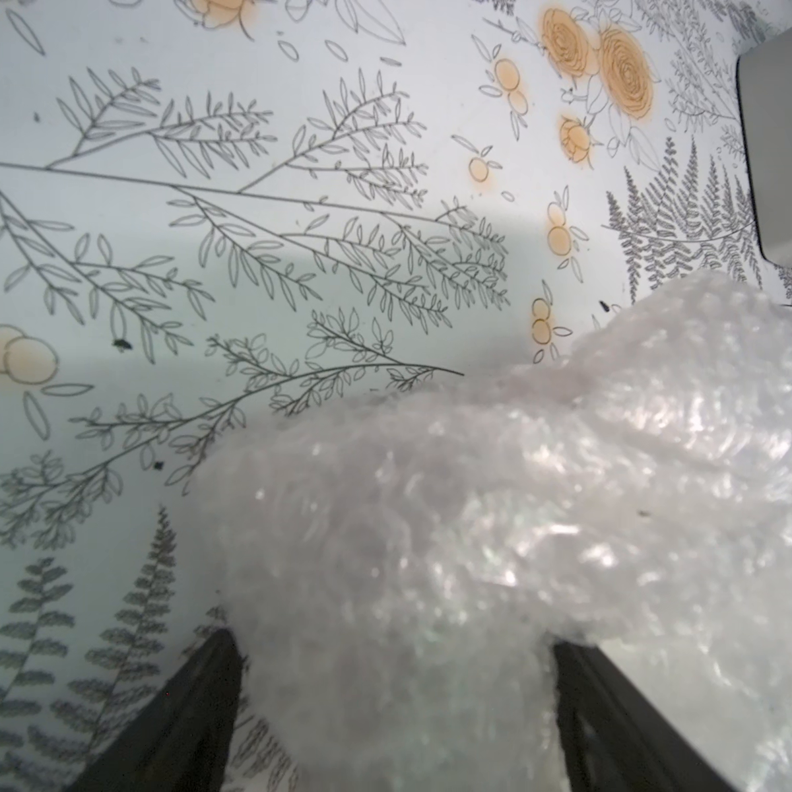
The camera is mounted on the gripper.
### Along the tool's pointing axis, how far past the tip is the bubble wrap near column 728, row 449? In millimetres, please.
20 millimetres

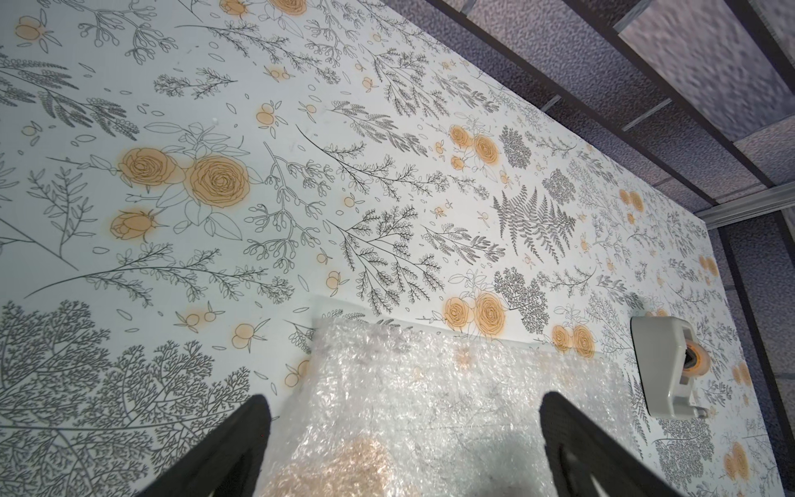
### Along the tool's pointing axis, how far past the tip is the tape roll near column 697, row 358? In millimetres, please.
183 millimetres

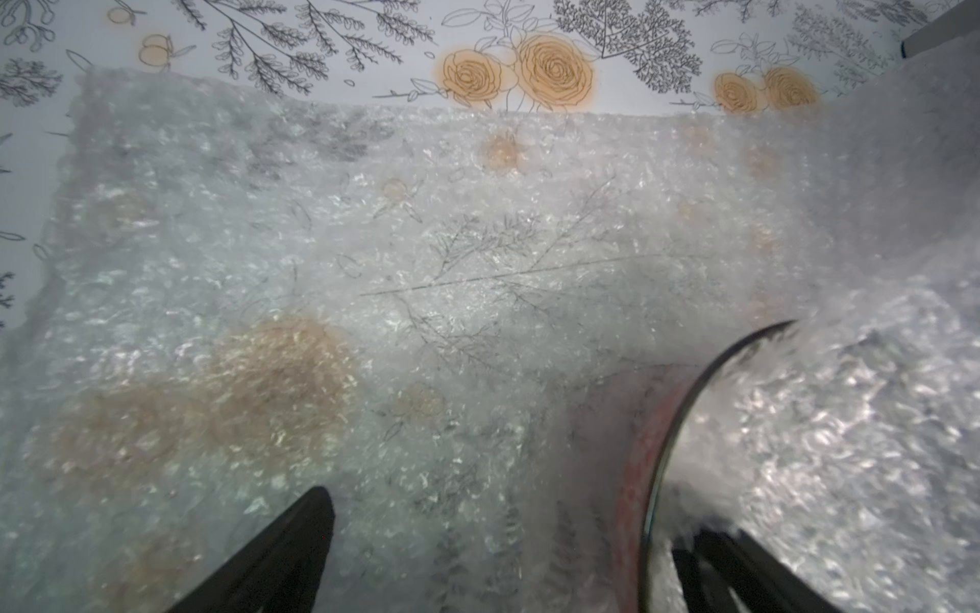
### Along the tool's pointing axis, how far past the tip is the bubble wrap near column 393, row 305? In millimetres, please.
48 millimetres

